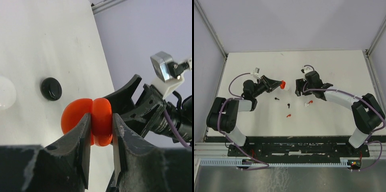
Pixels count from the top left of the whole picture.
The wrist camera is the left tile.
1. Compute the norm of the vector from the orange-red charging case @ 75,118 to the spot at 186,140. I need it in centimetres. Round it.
About 24 cm, straight-line.
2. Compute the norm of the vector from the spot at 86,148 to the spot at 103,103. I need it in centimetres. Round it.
About 5 cm, straight-line.
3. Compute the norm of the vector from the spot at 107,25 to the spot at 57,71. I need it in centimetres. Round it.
About 55 cm, straight-line.
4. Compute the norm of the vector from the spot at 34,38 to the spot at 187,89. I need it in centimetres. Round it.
About 70 cm, straight-line.
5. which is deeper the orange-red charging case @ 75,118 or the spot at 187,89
The spot at 187,89 is the more distant one.
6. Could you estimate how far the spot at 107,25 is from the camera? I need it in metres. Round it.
Depth: 0.81 m.
